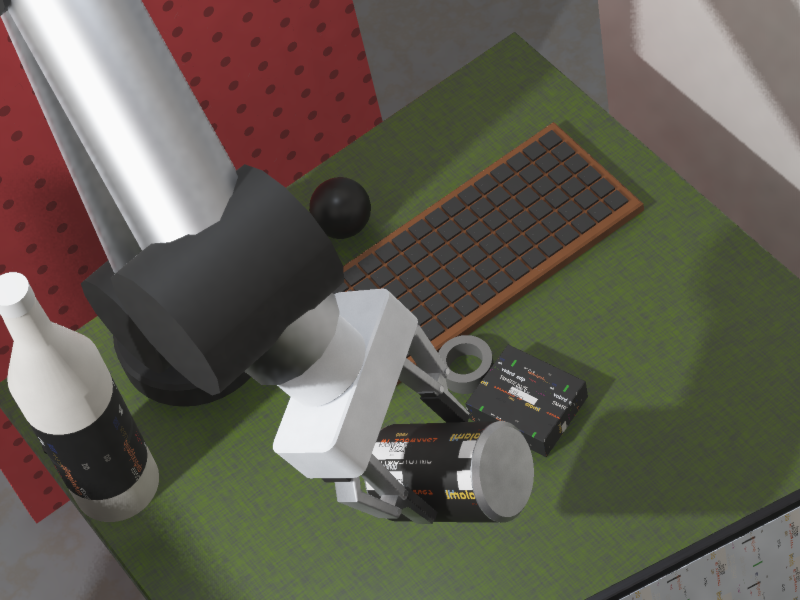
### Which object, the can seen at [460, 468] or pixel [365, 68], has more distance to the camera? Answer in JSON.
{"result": "pixel [365, 68]"}

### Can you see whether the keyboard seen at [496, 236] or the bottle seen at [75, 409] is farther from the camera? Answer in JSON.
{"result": "keyboard"}

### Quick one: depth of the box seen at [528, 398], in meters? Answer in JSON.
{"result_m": 1.68}

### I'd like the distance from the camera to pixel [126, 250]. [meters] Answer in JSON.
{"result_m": 1.60}

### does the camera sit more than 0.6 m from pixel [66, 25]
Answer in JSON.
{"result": true}

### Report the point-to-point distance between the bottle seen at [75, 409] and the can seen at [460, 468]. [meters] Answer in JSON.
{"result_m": 0.33}

